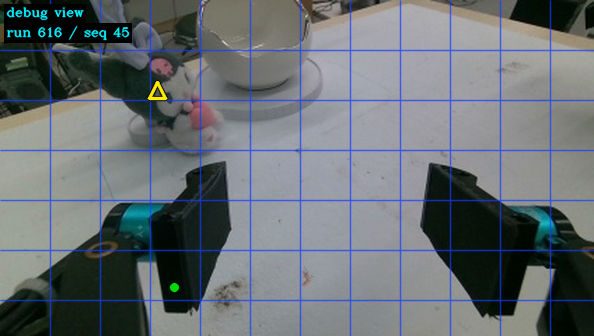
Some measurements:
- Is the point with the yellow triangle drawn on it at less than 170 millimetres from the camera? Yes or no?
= No
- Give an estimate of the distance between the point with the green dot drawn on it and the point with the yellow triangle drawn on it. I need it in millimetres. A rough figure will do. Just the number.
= 225
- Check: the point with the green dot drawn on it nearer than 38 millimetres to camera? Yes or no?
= No
